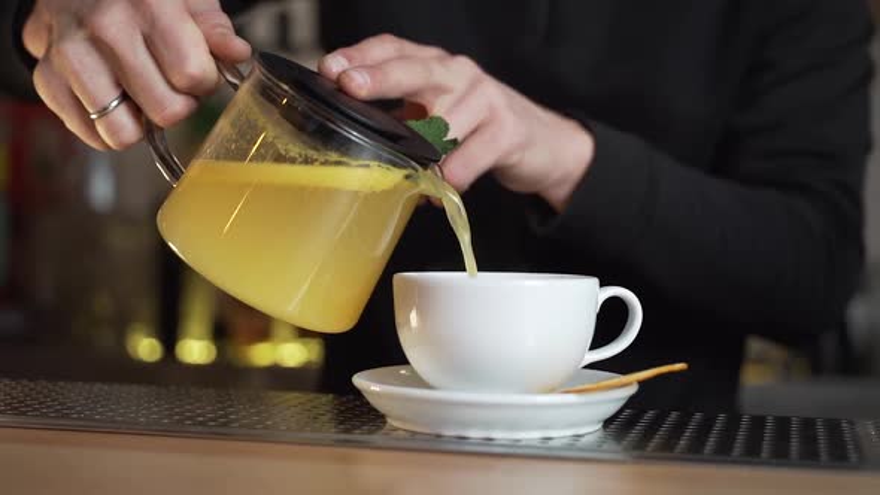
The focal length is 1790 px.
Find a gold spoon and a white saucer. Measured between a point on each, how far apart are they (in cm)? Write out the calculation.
Gold spoon: pixel (625, 379), depth ≈ 93.0 cm
White saucer: pixel (486, 407), depth ≈ 86.9 cm
Gap in the image plane ≈ 7.4 cm
Depth gap = 93.0 - 86.9 = 6.1 cm
Distance = √(gap in the image plane² + depth gap²) = √(7.4² + 6.1²) = 9.6 cm
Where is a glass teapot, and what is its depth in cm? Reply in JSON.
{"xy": [294, 196], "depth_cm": 95.2}
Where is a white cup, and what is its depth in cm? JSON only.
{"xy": [504, 328], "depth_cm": 90.4}
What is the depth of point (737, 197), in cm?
132.6
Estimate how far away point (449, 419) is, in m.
0.879
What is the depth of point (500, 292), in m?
0.900
